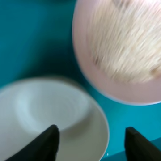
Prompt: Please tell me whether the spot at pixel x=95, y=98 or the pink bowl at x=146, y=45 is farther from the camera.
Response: It would be the spot at pixel x=95, y=98.

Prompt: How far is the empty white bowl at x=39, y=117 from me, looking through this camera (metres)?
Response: 0.171 m, roughly.

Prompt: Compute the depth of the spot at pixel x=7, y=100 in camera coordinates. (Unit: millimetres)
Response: The depth is 150 mm.

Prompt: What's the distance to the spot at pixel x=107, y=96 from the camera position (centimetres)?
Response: It's 16.7 cm away.

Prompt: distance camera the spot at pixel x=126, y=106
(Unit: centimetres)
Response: Around 17.1 cm.

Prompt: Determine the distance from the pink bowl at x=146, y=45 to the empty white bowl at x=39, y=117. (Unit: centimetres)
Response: Just about 13.7 cm.

